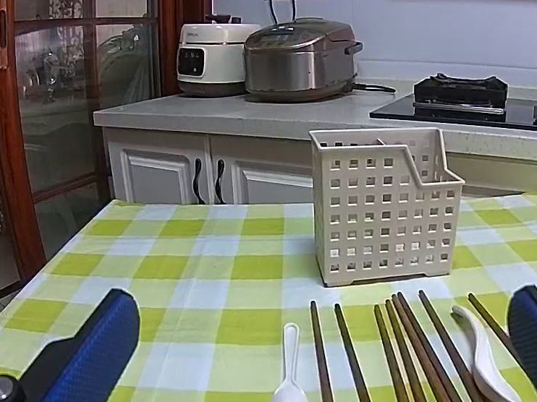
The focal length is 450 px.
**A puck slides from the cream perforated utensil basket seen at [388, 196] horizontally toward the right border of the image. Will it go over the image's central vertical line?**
no

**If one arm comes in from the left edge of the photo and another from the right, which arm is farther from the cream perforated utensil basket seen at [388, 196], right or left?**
left

